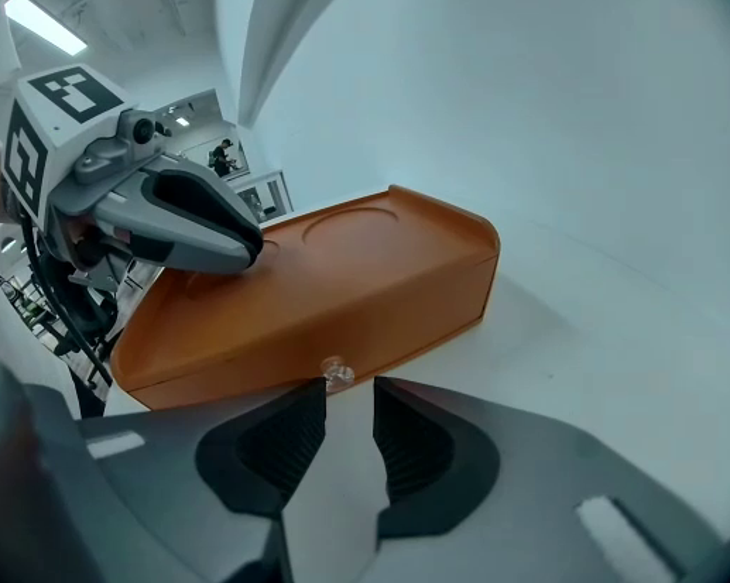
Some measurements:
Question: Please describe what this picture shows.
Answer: The picture shows an orange box-like unit with a clear knob on its front, resting on a white surface between a gripper in the foreground and another grey gripper that reaches in from the left.

Question: Please report the distance between the lens and the drawer near (369,307). Answer in a sentence.
Answer: From the lens, the drawer near (369,307) is about 11.5 cm away.

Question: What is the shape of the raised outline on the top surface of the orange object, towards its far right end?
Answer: The raised outline is rounded, like a circle.

Question: How far does the surface at (333,112) lie from the point of view of this shot? Answer in a sentence.
Answer: The camera is separated from the surface at (333,112) by 63.8 cm.

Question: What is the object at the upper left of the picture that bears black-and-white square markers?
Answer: It is a grey robotic gripper with a white marker block mounted on it.

